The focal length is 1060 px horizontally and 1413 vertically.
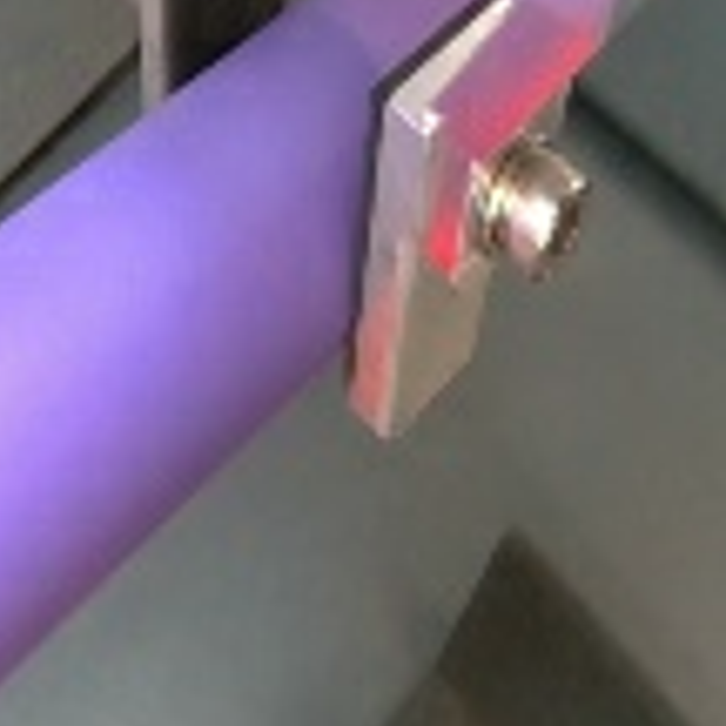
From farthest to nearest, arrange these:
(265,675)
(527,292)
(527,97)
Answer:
(527,292), (265,675), (527,97)

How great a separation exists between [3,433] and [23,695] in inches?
8.72

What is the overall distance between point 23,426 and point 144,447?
1.5cm

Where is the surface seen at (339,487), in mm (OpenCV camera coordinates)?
(-8, 30, 335)

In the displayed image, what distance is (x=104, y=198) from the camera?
128 millimetres

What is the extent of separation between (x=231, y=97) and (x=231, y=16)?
0.069ft

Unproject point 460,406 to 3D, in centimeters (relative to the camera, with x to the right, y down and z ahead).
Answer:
(3.0, 1.1, 34.5)

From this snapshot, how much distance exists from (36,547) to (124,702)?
0.684 feet

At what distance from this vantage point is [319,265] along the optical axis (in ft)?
0.458

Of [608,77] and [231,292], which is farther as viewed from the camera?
[608,77]

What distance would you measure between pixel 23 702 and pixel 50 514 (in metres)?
0.218

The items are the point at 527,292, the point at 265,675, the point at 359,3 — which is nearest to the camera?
the point at 359,3

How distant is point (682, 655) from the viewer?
1.025 ft

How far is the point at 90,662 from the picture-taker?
315 millimetres

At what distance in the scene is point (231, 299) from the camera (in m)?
0.130

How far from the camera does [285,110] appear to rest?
0.460ft

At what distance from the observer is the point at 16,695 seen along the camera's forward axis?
1.020 feet

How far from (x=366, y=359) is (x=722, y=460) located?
0.728ft

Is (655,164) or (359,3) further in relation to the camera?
(655,164)

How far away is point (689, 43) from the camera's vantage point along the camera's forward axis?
360 millimetres

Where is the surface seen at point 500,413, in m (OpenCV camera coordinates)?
(0.043, 0.013, 0.344)

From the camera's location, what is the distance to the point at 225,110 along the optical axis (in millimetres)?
138

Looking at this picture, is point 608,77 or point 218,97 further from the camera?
point 608,77
